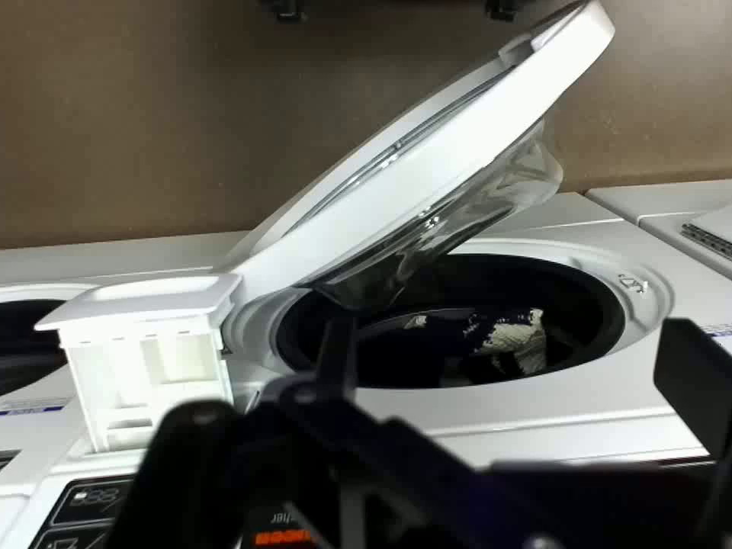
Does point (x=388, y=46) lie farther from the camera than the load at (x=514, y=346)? Yes
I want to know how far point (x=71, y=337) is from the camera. ~443 millimetres
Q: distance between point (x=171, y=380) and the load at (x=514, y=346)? ~522 millimetres
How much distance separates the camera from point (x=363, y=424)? ~101 millimetres
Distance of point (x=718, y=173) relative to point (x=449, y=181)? ~1097 millimetres
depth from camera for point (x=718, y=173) ~1241 millimetres
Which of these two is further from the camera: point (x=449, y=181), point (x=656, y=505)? Point (x=449, y=181)
